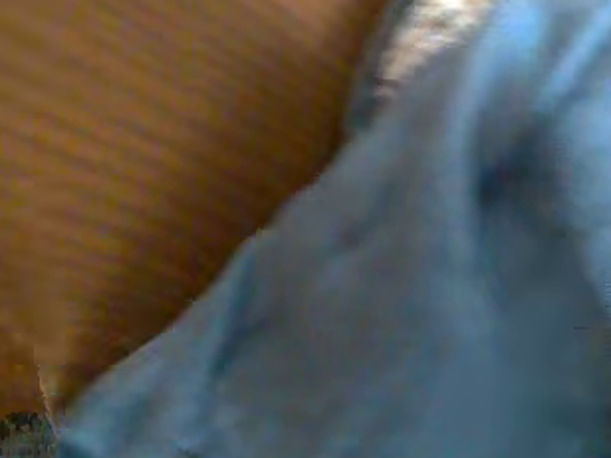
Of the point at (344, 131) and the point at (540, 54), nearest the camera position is the point at (540, 54).
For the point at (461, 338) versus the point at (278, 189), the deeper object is the point at (278, 189).
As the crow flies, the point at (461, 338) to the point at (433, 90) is 39 mm.
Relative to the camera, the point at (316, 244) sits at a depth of 106 mm.
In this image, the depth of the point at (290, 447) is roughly 107 mm.
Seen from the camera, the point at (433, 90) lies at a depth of 101 mm.
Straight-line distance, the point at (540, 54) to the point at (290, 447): 74 mm.
